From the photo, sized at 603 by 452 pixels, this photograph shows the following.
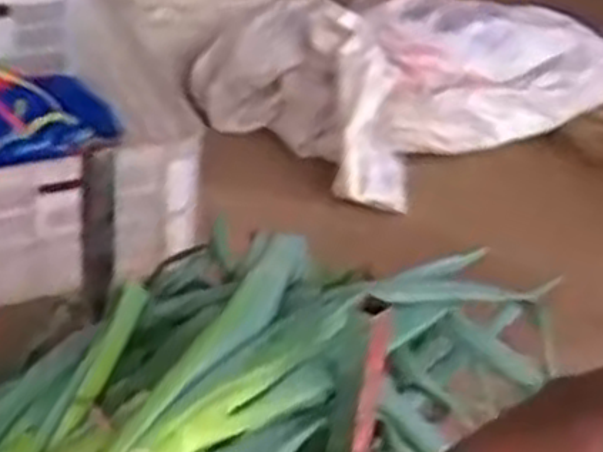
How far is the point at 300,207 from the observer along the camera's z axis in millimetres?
1829

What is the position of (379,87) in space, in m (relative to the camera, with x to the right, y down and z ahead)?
(0.135, -0.238, 1.834)

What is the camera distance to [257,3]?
2.114m

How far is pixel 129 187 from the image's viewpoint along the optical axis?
1.418 m

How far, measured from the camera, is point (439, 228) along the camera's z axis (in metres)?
1.889

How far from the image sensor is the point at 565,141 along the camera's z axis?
1.989 meters

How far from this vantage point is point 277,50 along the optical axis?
1816 mm

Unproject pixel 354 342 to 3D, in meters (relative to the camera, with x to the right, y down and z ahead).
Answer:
(0.042, 0.094, 0.840)

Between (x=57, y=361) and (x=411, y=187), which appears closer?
(x=57, y=361)

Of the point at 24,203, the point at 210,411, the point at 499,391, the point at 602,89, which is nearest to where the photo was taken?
the point at 210,411

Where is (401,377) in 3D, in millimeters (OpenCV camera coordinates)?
(93, 141, 982)

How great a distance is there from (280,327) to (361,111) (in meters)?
1.016

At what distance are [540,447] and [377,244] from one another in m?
1.496

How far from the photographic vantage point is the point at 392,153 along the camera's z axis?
1.839 meters

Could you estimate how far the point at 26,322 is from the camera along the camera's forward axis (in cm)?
146.9

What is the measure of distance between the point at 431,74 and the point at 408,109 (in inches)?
3.87

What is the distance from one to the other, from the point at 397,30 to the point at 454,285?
3.474 feet

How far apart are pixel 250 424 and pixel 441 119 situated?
3.876 ft

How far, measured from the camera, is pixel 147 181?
142.3 cm

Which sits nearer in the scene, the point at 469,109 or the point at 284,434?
the point at 284,434

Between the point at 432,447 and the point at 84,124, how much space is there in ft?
3.428

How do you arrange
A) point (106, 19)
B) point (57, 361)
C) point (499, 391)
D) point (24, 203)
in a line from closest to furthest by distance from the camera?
point (57, 361), point (499, 391), point (24, 203), point (106, 19)

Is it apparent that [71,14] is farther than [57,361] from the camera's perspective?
Yes
